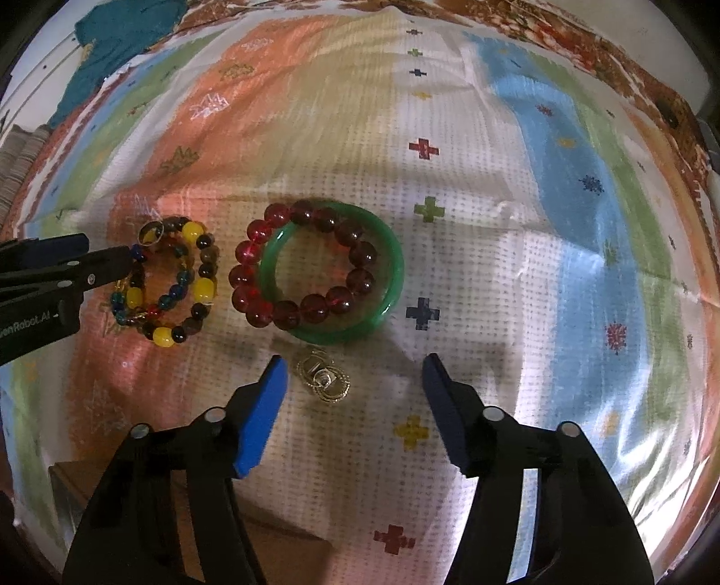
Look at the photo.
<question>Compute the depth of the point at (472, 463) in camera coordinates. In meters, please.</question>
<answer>0.060m</answer>
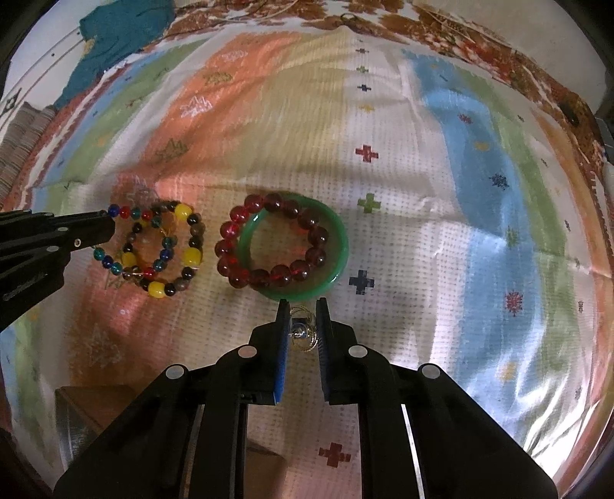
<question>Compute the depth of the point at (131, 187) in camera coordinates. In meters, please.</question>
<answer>0.166m</answer>
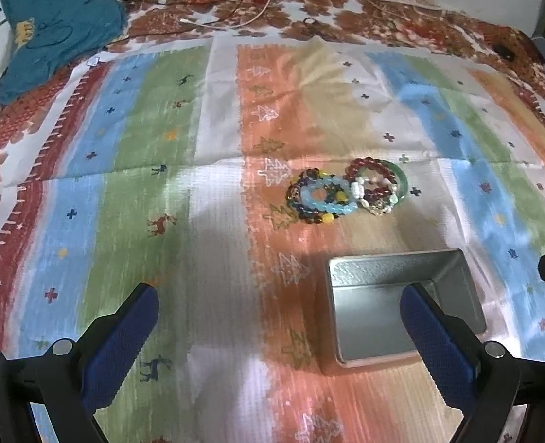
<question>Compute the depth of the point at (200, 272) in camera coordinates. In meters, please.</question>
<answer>0.291m</answer>
